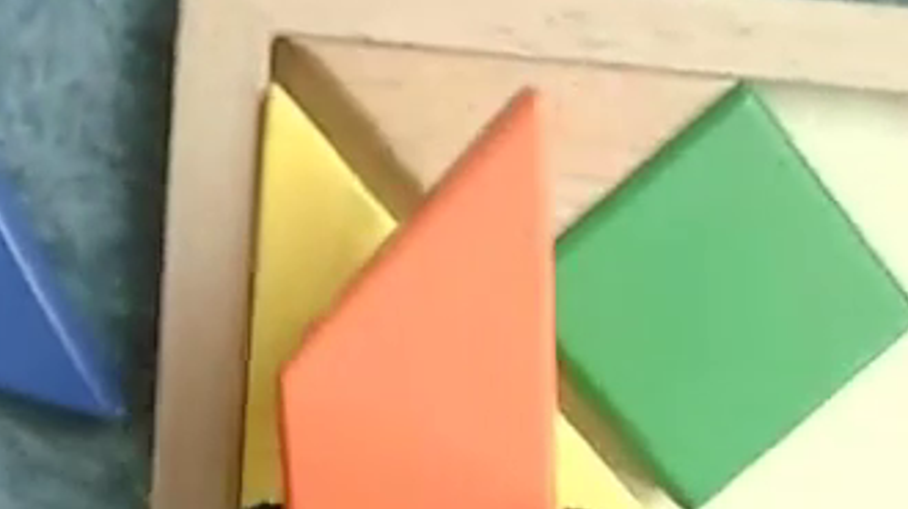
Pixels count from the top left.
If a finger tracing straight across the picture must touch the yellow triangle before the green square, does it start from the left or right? left
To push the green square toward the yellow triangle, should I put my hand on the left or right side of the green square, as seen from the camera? right
